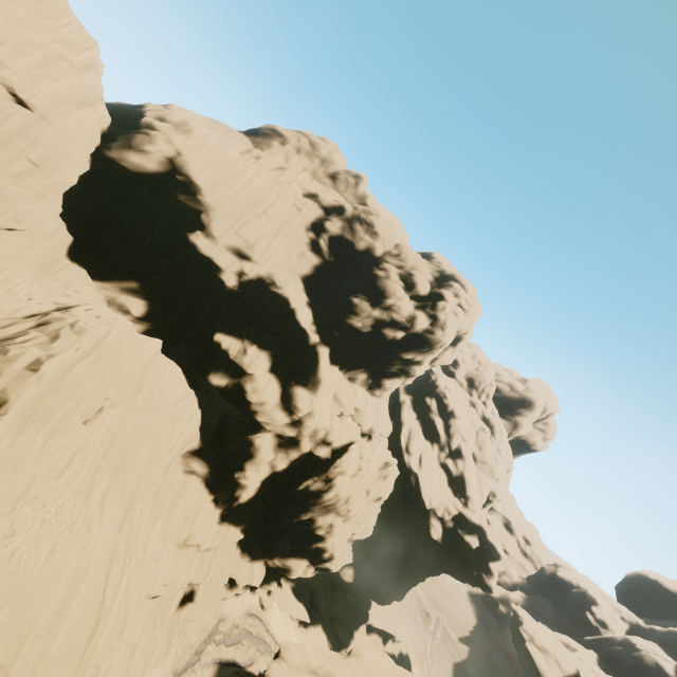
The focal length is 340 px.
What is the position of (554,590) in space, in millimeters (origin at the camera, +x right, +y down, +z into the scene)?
(48848, 56970, 76438)

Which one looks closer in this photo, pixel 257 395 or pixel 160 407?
pixel 160 407

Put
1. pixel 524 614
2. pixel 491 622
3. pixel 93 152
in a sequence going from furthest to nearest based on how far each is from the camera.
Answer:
1. pixel 491 622
2. pixel 524 614
3. pixel 93 152

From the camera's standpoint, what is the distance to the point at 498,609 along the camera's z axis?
69000mm

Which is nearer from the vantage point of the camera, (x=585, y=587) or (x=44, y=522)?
(x=44, y=522)

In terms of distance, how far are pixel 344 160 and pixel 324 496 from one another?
37662mm

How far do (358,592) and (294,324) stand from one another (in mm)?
33480

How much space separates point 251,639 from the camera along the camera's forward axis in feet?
90.9

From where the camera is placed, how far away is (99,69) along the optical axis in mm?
25062

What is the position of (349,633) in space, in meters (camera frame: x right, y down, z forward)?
(1.34, 35.49, 40.78)

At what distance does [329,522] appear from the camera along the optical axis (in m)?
30.7

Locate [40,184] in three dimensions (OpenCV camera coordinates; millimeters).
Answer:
(-18680, -9655, 21234)

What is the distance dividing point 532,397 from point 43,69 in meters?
84.8

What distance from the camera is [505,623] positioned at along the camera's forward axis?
6719cm

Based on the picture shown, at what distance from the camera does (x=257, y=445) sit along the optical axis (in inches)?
1051

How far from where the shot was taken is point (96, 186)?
26406mm

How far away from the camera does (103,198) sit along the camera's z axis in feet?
86.3

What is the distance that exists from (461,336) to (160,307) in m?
34.2

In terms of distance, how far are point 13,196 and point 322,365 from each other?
23.1m

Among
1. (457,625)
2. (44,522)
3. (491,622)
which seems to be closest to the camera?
(44,522)

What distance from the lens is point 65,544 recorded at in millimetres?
11992

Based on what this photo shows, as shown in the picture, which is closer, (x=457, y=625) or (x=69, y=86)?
(x=69, y=86)

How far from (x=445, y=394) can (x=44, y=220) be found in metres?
52.2
